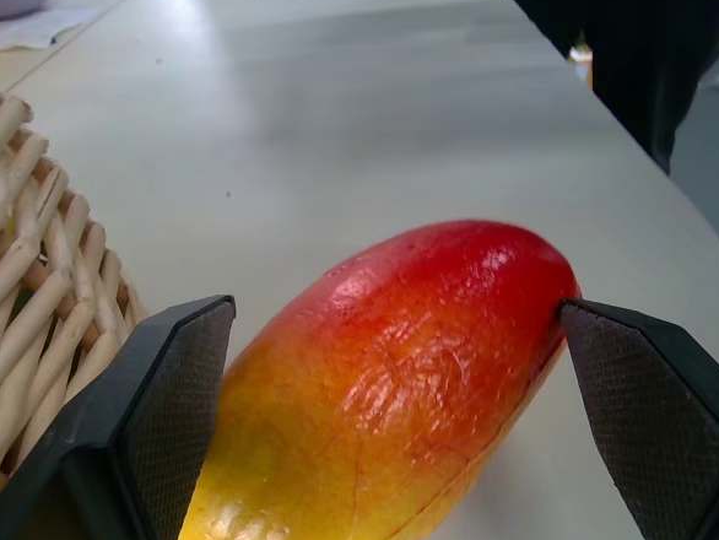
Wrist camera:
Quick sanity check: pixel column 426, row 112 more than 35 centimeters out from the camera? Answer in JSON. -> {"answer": false}
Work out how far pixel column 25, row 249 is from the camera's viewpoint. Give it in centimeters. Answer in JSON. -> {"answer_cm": 9.1}
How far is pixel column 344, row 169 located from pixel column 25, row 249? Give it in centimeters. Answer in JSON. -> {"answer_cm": 15.1}
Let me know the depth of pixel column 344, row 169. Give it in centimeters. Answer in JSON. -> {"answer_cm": 22.5}
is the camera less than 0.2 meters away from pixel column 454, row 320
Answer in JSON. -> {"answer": true}
